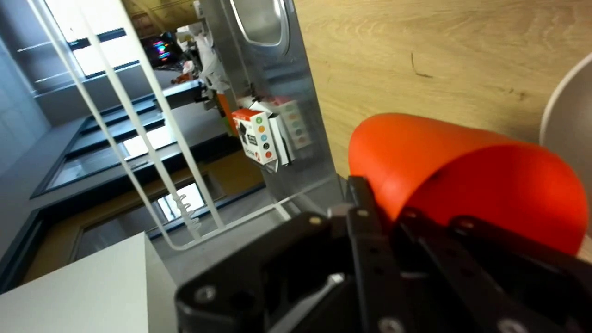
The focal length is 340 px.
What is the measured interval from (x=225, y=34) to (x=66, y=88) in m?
4.199

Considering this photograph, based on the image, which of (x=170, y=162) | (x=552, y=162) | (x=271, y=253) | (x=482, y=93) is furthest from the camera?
(x=170, y=162)

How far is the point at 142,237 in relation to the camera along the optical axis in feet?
3.195

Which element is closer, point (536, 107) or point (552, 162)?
point (552, 162)

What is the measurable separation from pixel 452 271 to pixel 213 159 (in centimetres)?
353.7

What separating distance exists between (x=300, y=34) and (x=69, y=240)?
305.0 centimetres

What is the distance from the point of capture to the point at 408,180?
129 millimetres

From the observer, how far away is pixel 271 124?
3.752ft

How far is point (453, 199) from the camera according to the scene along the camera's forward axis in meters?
0.191

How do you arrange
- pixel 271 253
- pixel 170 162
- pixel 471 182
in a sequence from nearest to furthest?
pixel 271 253, pixel 471 182, pixel 170 162

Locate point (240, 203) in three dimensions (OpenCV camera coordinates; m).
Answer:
(-0.463, 0.283, 2.695)

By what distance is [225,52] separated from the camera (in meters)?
1.236

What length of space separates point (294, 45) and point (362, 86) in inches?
10.47

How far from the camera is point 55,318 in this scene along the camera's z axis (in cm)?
76.8

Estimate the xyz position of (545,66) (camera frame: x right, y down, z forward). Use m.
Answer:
(0.191, -0.078, 0.262)

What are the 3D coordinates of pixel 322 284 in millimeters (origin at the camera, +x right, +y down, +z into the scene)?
(9, 43, 124)

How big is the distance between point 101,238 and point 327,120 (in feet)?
9.312

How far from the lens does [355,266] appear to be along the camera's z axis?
0.301 ft

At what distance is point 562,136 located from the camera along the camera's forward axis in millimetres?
264

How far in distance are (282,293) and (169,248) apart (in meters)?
1.844

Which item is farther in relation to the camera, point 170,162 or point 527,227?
point 170,162

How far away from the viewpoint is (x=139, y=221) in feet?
9.713

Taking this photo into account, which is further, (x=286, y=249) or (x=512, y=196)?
(x=512, y=196)
